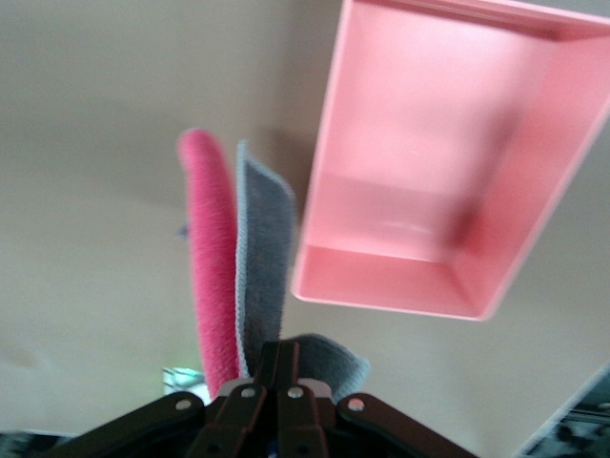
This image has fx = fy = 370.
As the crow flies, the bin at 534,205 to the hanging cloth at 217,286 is 34.3cm.
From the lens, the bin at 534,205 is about 38.0cm away.
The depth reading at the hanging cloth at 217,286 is 19.6cm.
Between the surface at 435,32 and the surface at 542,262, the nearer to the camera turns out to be the surface at 435,32.
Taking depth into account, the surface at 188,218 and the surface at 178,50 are 20.3cm apart.
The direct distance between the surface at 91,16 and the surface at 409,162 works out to 37.0cm.
